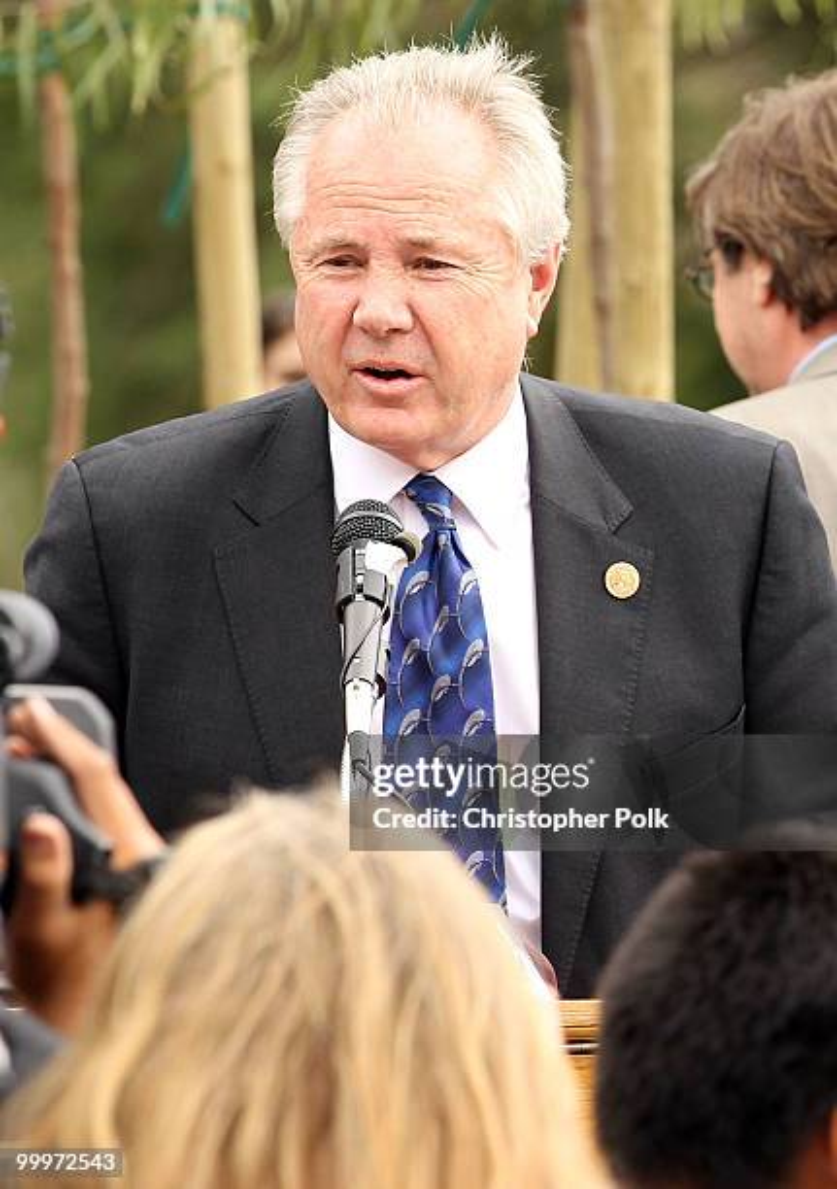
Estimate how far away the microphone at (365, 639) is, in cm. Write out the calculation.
Edges: (357, 500), (368, 792)
True span across the view: about 31.5 cm
Apparent span = sqrt((368 - 357)^2 + (792 - 500)^2) = 292 px
Focal length: about 5490 px
Distance = focal length * true span / apparent span = 5490 * 31.5 / 292 = 592.2 cm
